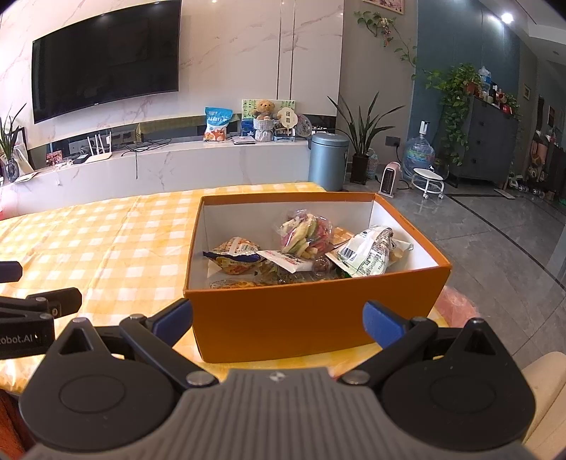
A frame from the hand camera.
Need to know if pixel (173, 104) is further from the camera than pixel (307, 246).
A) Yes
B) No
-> A) Yes
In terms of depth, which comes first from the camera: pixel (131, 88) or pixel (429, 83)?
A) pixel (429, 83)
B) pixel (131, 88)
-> B) pixel (131, 88)
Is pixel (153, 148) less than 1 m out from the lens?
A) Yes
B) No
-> B) No
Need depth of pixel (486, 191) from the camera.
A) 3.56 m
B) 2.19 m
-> B) 2.19 m
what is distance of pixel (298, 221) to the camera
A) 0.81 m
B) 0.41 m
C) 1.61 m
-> B) 0.41 m
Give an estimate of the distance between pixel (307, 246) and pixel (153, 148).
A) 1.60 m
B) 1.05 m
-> A) 1.60 m
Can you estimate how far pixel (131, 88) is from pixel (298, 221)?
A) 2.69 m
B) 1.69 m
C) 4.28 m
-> B) 1.69 m
